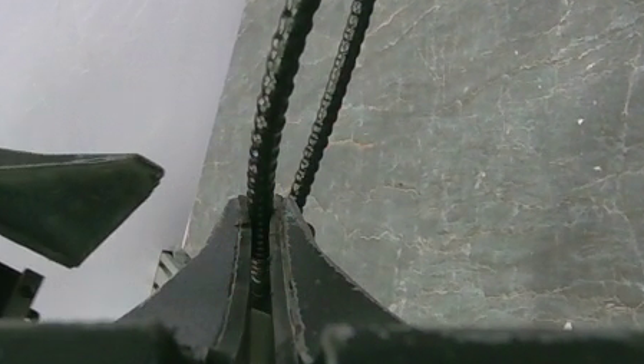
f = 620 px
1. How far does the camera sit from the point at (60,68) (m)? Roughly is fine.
0.72 m.
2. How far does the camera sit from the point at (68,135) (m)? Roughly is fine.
0.74 m.
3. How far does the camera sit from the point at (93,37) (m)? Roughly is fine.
0.73 m.
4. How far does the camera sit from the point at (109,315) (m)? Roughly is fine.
0.80 m.
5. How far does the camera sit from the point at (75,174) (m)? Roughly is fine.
0.21 m.
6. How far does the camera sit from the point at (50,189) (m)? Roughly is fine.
0.21 m.
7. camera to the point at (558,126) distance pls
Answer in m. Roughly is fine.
0.32 m.
